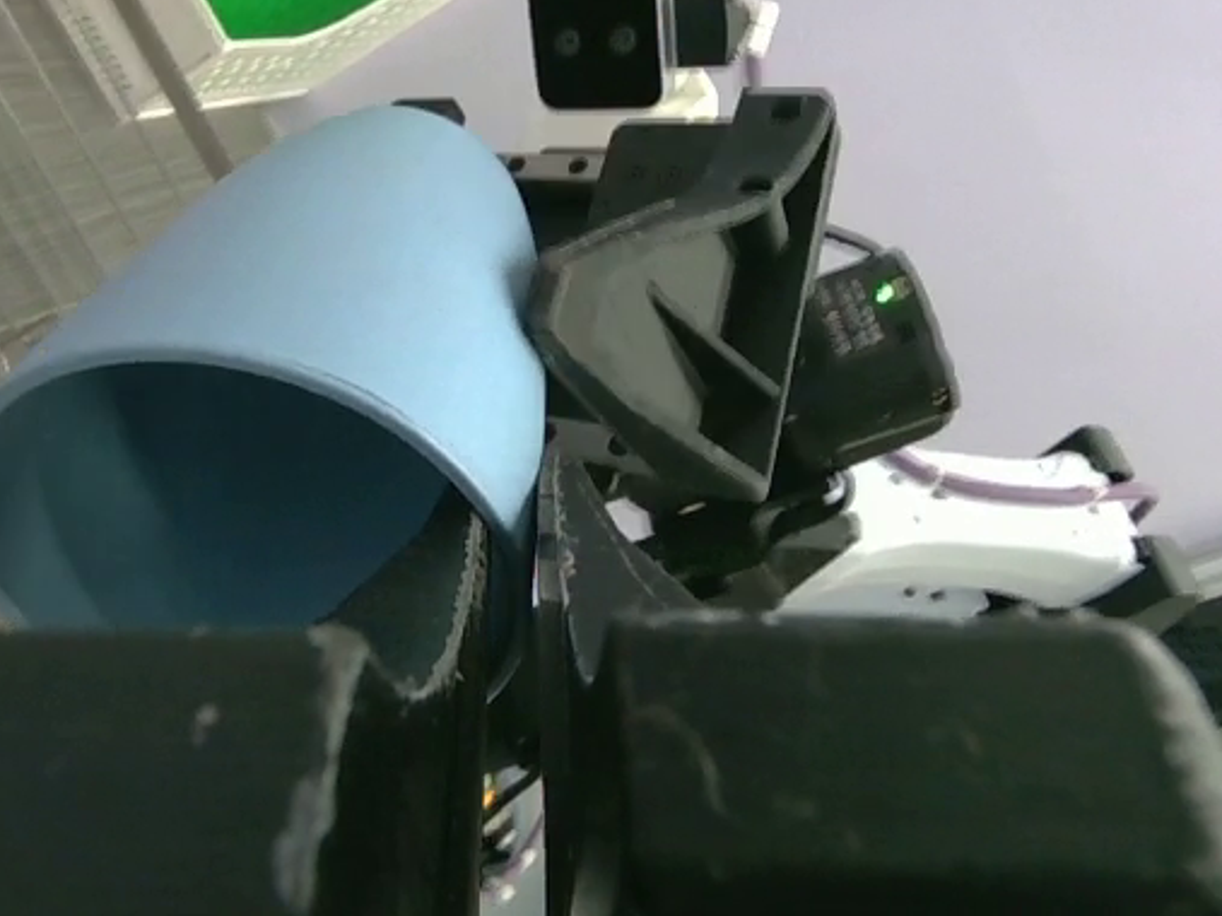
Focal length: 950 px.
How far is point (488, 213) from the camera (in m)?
0.164
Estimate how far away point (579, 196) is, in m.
0.267
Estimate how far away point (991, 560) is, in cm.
41.9
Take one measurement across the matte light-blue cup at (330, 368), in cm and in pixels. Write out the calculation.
True size: about 7.1 cm
Endpoints: (18, 367), (541, 370)
Size in the image = sqrt((541 - 18)^2 + (370 - 367)^2) = 523 px
